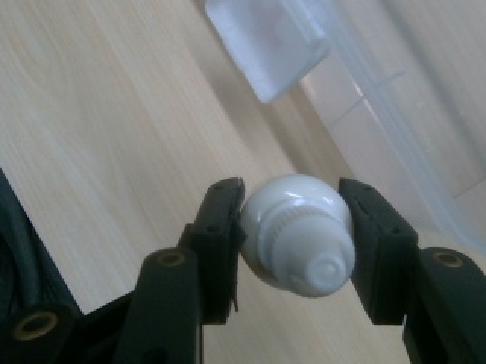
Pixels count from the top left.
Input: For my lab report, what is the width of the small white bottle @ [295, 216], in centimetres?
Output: 3
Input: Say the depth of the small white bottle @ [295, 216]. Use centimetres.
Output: 8
